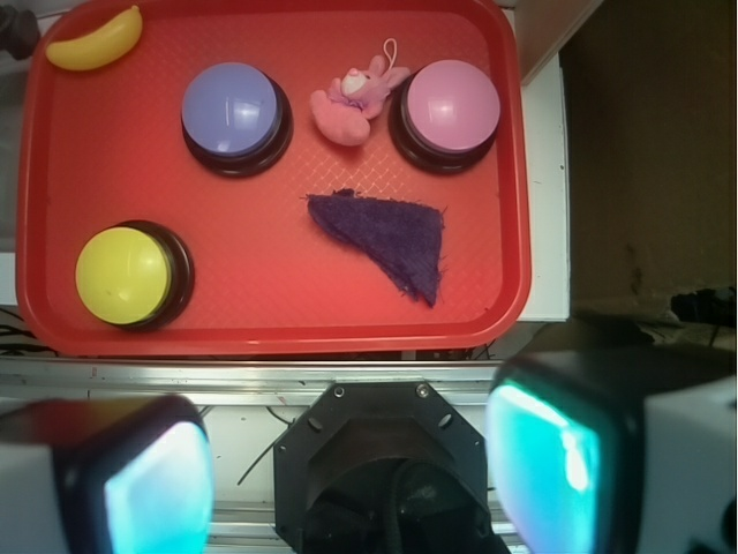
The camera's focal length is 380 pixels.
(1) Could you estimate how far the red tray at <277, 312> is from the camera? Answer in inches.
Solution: 11.8 inches
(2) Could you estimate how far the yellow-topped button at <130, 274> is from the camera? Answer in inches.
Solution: 10.2 inches
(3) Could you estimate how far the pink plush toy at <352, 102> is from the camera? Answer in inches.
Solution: 11.1 inches
